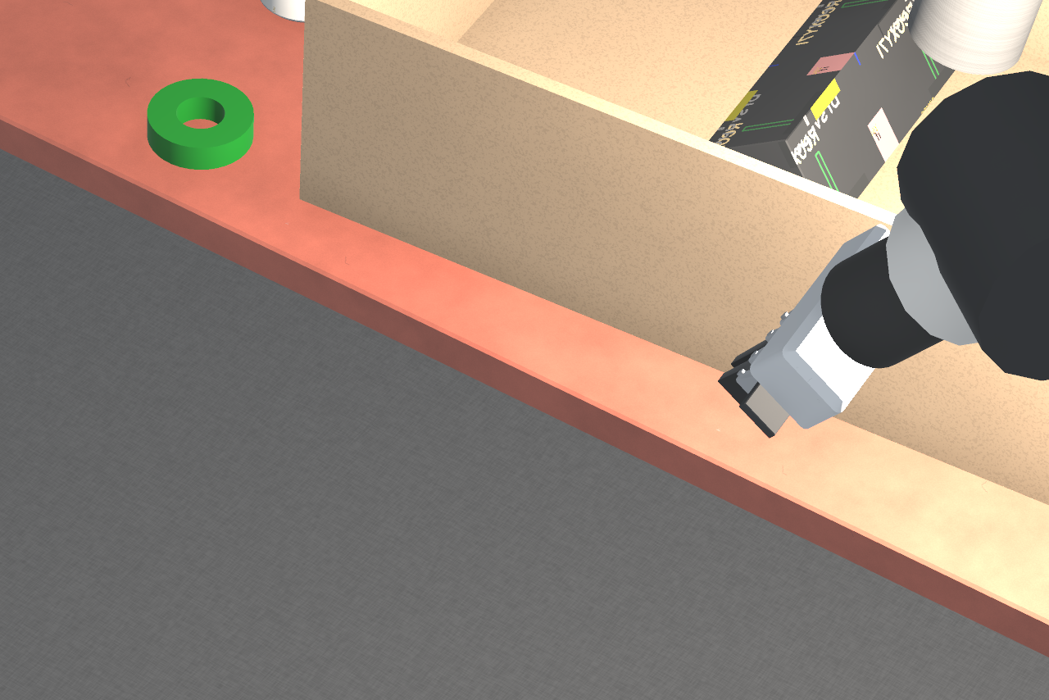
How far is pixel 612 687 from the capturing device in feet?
11.868

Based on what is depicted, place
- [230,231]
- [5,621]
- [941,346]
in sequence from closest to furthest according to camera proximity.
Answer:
1. [941,346]
2. [230,231]
3. [5,621]

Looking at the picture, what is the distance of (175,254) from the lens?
3.955 metres

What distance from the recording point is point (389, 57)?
2.872 m

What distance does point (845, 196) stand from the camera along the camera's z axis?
2.765m

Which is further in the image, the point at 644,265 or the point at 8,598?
the point at 8,598

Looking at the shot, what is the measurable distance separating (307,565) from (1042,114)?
5.083 feet

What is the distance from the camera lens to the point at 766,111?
295.7cm

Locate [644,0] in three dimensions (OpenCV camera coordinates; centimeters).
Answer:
(8.2, -24.0, 315.5)

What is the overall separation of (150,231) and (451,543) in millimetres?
448

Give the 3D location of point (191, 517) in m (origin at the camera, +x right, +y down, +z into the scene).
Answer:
(-0.270, 0.136, 3.727)

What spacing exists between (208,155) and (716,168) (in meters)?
0.384

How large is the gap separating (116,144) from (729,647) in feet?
2.795

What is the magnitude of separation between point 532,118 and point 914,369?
28.1cm

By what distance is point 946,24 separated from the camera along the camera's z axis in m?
2.974

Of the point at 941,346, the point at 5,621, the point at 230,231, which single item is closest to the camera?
the point at 941,346

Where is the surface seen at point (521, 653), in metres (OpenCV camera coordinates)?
(-0.002, 0.240, 3.638)

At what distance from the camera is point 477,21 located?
3.129 metres

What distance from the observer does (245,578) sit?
144.93 inches

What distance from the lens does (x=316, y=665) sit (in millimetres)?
3617

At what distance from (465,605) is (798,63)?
0.811m

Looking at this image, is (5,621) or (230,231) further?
(5,621)

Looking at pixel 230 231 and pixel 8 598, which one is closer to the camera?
pixel 230 231
